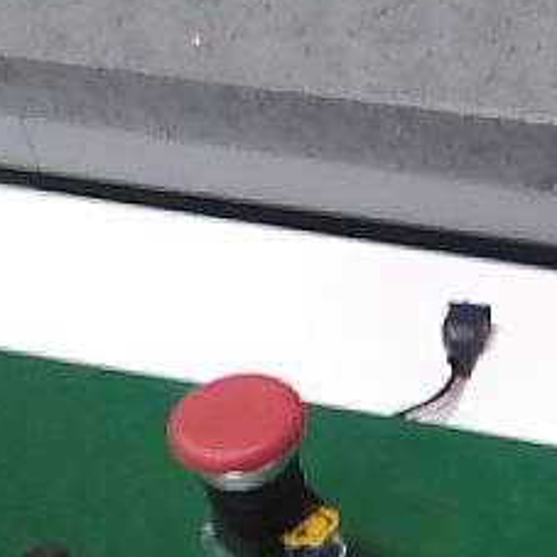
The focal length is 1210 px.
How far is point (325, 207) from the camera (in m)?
0.633
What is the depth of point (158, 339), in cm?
58.4
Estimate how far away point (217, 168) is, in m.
0.638
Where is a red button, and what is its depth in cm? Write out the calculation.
Location: (231, 425)
Opposite edges: (170, 423), (305, 423)
Span in pixels = 305 - 170 = 135 px
True span ≈ 3.6 cm
Distance from the camera = focal length * true span / span in pixels = 1210 * 3.6 / 135 = 32.3 cm
